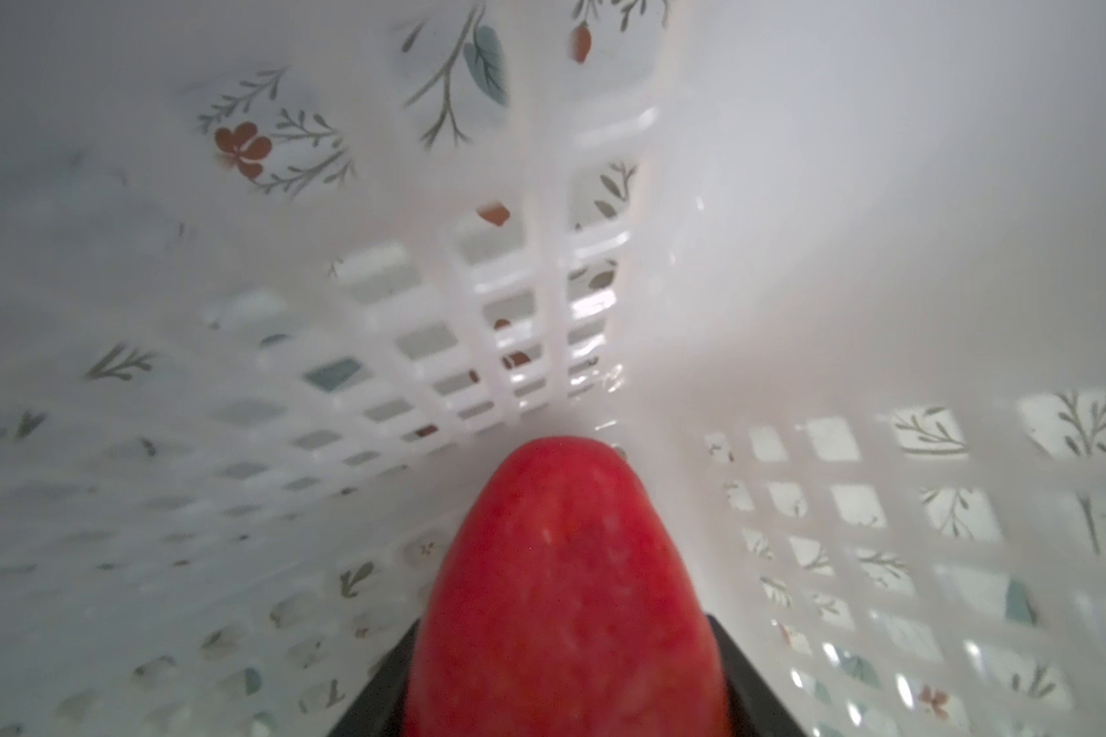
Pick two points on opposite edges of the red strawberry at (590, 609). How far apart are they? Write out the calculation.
Physical size ≈ 4.6 cm
Edge pixels: (428, 609), (700, 609)
Size in pixels = 700 − 428 = 272 px
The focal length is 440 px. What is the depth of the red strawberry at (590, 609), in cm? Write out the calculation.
Distance = focal length × physical size ÷ size in pixels = 440 × 4.6 ÷ 272 = 7.4 cm
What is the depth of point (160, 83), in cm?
11.2
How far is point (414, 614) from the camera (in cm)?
10.7
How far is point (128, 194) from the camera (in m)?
0.110
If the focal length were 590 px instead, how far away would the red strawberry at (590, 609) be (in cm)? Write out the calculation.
Distance = focal length × physical size ÷ size in pixels = 590 × 4.6 ÷ 272 = 10.0 cm
